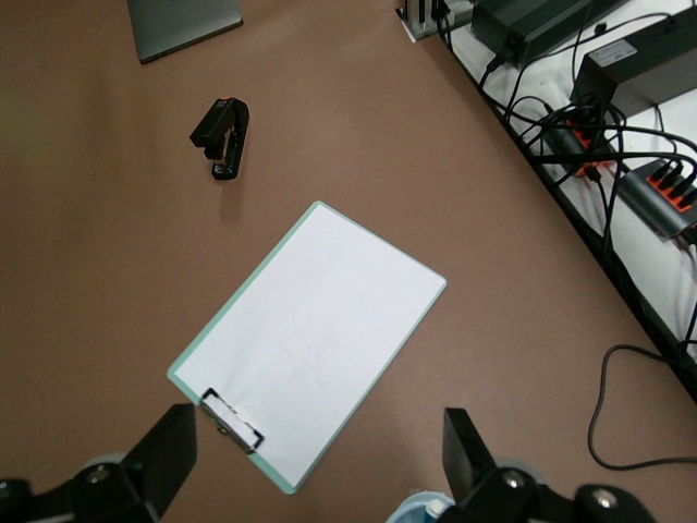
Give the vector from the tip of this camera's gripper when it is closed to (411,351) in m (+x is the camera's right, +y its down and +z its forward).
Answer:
(0.082, 0.045, 0.339)

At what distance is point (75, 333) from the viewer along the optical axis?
583mm

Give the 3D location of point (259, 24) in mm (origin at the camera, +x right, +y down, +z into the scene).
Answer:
(-174, -455, 797)

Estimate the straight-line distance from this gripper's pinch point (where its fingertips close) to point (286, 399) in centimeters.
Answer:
35.6

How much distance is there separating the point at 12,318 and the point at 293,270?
425 mm

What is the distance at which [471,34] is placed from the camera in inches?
28.11

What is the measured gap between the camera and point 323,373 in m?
0.506

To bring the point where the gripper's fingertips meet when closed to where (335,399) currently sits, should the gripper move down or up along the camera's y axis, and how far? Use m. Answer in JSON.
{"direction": "down", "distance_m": 0.099}

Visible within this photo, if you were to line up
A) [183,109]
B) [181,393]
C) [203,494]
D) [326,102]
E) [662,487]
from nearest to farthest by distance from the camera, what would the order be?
[662,487]
[203,494]
[181,393]
[326,102]
[183,109]

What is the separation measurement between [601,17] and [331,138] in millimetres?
475

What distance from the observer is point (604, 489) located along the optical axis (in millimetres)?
97

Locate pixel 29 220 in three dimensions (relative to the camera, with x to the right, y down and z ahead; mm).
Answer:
(-526, -70, 683)

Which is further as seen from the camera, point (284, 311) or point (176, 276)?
point (176, 276)

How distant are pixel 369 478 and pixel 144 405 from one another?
0.964 ft

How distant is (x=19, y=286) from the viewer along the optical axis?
0.632 metres

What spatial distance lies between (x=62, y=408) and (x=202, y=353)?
19.6 cm

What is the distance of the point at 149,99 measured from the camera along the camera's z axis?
0.758 metres

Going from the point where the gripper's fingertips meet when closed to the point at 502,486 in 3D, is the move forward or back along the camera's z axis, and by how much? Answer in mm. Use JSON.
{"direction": "back", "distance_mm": 62}

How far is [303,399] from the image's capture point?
0.496 meters

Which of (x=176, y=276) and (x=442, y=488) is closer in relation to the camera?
(x=442, y=488)

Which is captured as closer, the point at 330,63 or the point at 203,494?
the point at 203,494

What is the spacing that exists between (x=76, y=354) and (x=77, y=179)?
1.022ft

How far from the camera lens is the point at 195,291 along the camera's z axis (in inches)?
22.88

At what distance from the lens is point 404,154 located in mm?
622

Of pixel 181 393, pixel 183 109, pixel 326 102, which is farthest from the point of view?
pixel 183 109

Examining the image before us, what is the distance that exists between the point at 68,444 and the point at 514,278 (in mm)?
592

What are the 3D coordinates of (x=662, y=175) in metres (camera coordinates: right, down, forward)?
(0.383, -0.108, 0.513)
